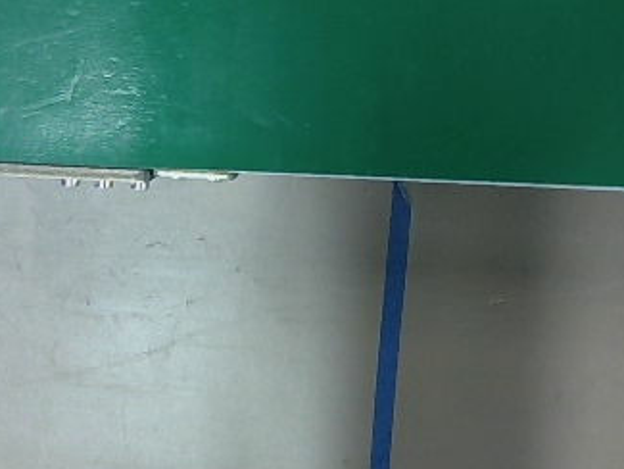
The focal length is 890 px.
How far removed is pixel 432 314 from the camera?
44.4cm

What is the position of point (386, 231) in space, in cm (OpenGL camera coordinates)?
(3.7, 0.1, -43.6)

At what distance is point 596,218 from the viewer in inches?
17.03

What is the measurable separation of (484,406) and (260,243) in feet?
0.463

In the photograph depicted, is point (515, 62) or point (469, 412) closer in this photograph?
point (515, 62)

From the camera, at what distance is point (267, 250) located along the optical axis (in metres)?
0.439

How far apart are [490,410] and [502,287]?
2.54 inches

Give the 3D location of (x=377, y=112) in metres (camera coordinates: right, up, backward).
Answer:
(0.026, 0.049, -0.355)

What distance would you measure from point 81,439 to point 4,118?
182mm

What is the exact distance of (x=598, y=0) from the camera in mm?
346

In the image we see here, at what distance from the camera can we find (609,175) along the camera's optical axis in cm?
35.9

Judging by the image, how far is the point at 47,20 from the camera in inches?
13.76

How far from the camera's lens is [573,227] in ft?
1.423

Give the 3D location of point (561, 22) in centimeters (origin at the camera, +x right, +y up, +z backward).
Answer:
(9.9, 8.4, -34.8)

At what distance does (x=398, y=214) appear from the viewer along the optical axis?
43.4 cm

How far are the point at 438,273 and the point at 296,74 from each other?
0.139 metres

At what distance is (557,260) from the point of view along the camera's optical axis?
1.435ft

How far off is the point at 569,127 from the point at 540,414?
0.167 metres

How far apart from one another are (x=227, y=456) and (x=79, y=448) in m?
0.075

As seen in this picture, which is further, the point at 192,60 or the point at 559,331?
the point at 559,331

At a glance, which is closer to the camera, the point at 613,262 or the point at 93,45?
the point at 93,45
